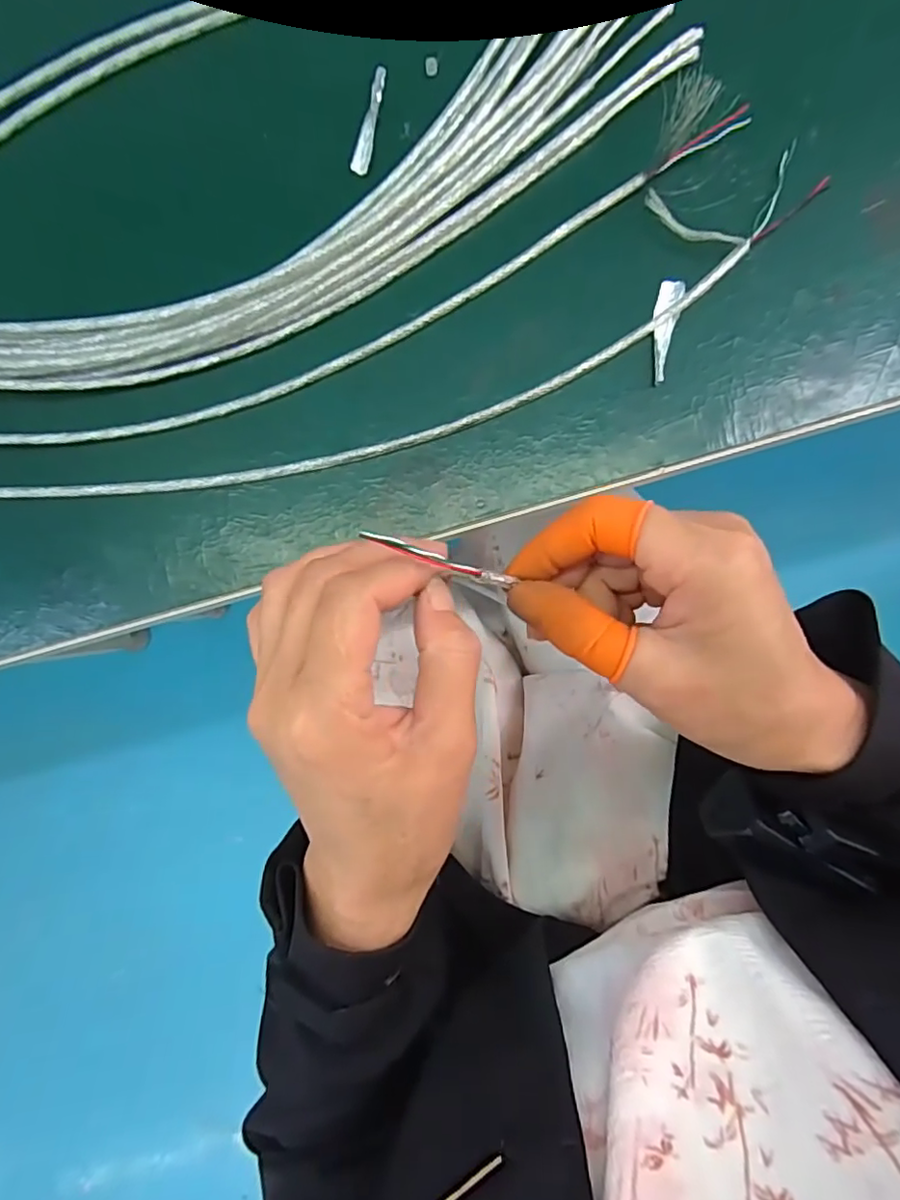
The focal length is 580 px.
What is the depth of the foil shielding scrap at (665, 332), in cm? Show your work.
Edges: (680, 280), (654, 385)
Actual size ≈ 4.7 cm
Apparent size = sqrt((680 - 654)^2 + (385 - 280)^2) = 108 px
Distance = focal length * actual size / apparent size = 580 * 4.7 / 108 = 25.2 cm
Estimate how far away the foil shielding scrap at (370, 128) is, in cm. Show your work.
Edges: (385, 67), (355, 176)
Actual size ≈ 5.1 cm
Apparent size = sqrt((385 - 355)^2 + (176 - 67)^2) = 113 px
Distance = focal length * actual size / apparent size = 580 * 5.1 / 113 = 26.2 cm
